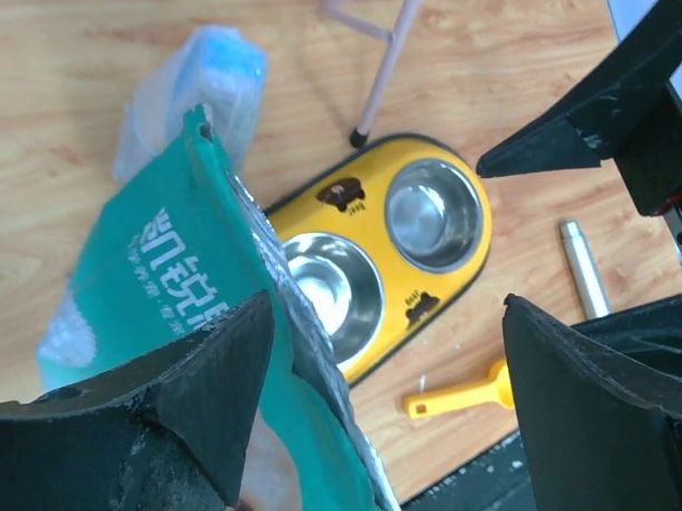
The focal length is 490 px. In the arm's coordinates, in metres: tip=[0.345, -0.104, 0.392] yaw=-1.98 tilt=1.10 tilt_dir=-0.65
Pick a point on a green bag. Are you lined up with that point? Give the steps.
Green bag: pixel (180, 256)
Where the gripper would land if lowered straight down: (227, 314)
Gap right in the picture ≈ -0.058 m
Gap up in the picture ≈ 0.018 m
Picture right, in the arm's axes = (cos(yaw), sin(yaw)) = (cos(-1.98), sin(-1.98)) = (-0.398, -0.917)
Picture up, in the arm's axes = (-sin(yaw), cos(yaw)) = (0.917, -0.398)
Move = gap right × picture right + gap up × picture up = -0.058 × (-0.398, -0.917) + 0.018 × (0.917, -0.398) = (0.040, 0.046) m
New position = tip + move = (0.345, -0.104) + (0.040, 0.046) = (0.385, -0.058) m
Distance to move = √(0.040² + 0.046²) = 0.061 m
Lined up (within 0.02 m)? 0.061 ≥ 0.02, so no
